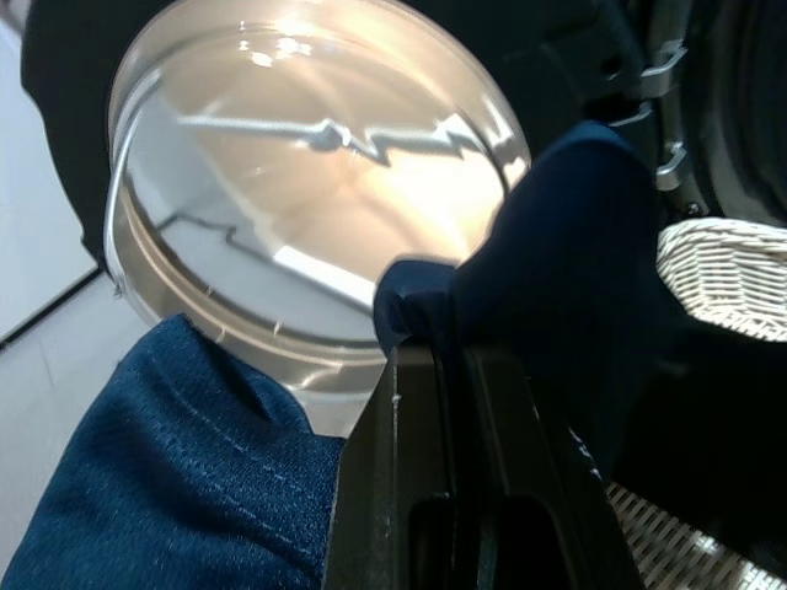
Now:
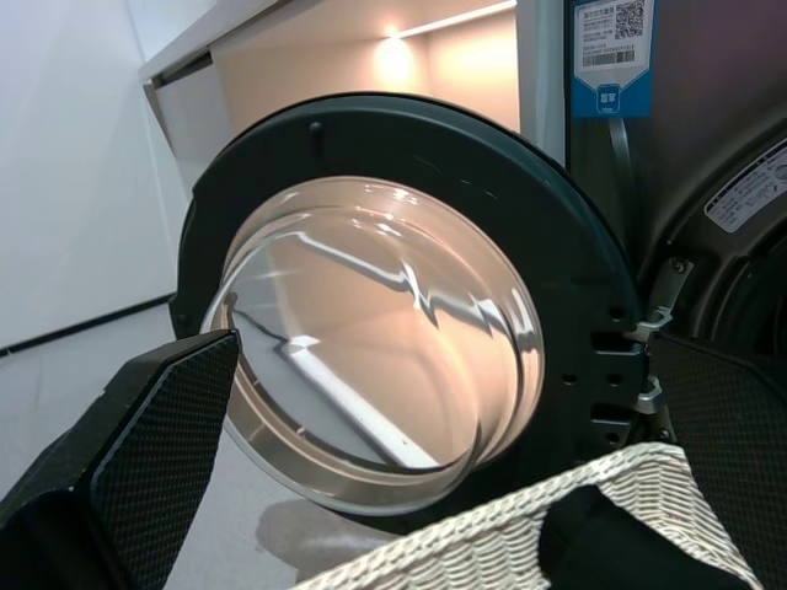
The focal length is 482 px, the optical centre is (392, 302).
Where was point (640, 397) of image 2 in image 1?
[658, 172]
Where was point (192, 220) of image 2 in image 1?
[46, 131]
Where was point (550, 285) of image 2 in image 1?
[513, 57]
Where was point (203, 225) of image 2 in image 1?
[62, 133]
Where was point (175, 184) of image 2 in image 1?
hidden
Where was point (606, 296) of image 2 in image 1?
[592, 47]
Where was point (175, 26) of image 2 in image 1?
out of view
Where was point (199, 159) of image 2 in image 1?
hidden
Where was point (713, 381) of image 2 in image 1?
on the gripper
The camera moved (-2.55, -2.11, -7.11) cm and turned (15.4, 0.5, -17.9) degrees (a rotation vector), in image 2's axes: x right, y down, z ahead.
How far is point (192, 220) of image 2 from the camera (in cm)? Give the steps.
Same point in image 1: (46, 131)
Lens distortion: too large to triangulate
Depth by eye ≈ 39.9 cm
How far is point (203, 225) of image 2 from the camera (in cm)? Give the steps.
Same point in image 1: (62, 133)
Lens distortion: too large to triangulate
Depth by eye ≈ 39.6 cm
